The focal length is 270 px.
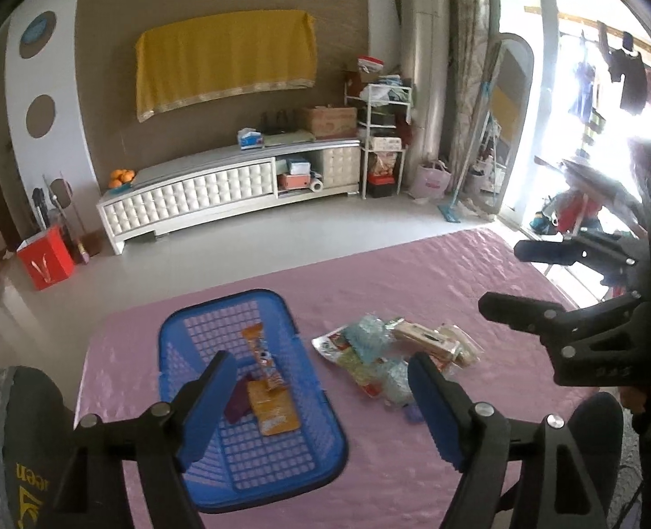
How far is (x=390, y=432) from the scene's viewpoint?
0.323m

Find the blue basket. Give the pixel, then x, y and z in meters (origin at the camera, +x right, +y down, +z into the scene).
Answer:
(316, 405), at (-0.009, 0.145, 0.256)

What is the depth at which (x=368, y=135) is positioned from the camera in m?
1.617

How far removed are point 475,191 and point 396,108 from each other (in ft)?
3.450

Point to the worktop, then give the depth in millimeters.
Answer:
(405, 493), 250 millimeters

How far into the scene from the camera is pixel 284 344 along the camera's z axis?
14.30 inches

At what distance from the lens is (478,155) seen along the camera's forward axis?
2140mm

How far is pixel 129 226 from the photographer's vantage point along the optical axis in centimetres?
134.4

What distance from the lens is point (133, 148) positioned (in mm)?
1365

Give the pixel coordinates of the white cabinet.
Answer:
(209, 194)

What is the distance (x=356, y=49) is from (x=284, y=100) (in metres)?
0.672

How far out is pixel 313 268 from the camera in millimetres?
603

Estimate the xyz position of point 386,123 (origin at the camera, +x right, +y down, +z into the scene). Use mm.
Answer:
(400, -927, 1588)

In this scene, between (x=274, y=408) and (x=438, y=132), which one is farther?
(x=438, y=132)

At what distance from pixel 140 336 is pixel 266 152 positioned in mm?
1304

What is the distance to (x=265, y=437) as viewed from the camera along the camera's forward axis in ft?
1.037

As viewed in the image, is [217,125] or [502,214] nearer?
[217,125]

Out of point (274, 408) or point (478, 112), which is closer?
point (274, 408)

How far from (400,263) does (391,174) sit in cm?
140.4

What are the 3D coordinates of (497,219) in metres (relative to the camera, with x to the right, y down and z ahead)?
(1.306, -0.354, 1.757)
